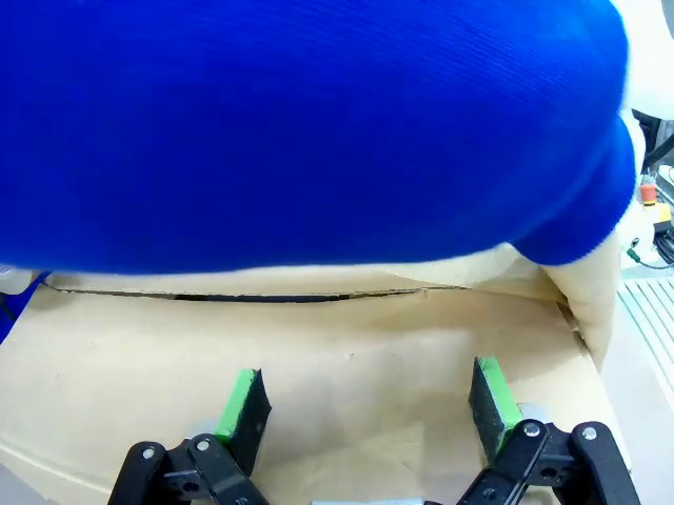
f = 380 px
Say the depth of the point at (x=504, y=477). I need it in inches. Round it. 3 in
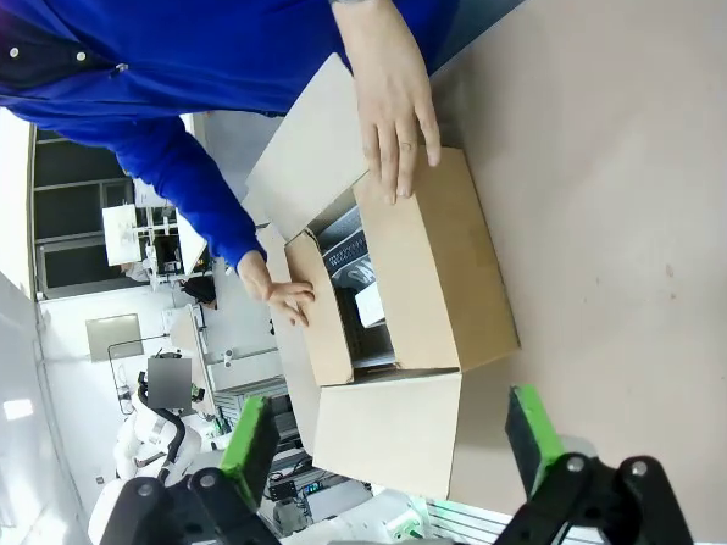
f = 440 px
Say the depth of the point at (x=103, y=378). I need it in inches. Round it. 188 in
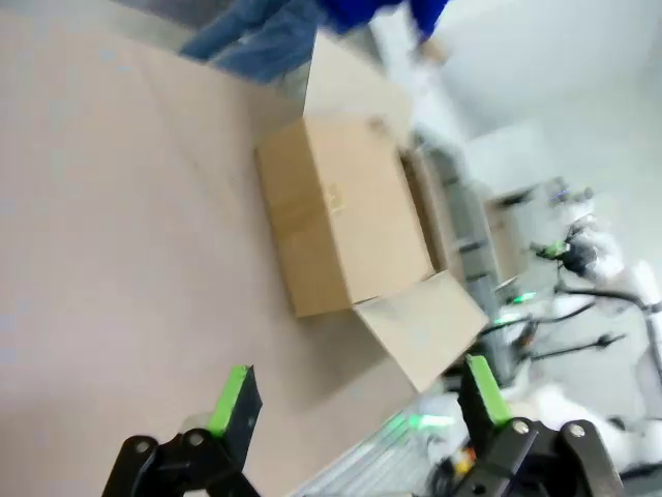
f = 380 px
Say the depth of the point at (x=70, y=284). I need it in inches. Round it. 12 in
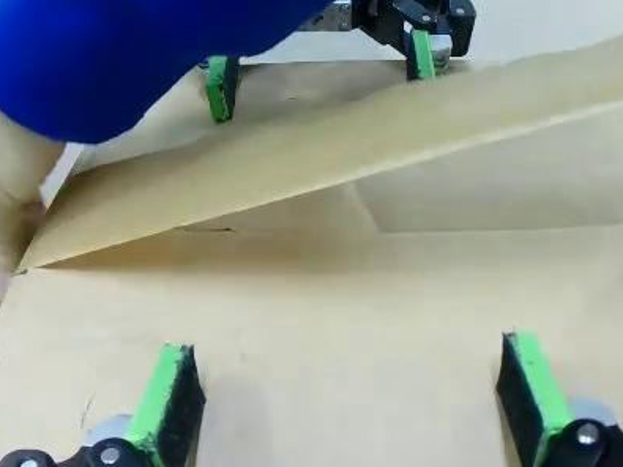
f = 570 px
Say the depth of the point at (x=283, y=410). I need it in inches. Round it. 6 in
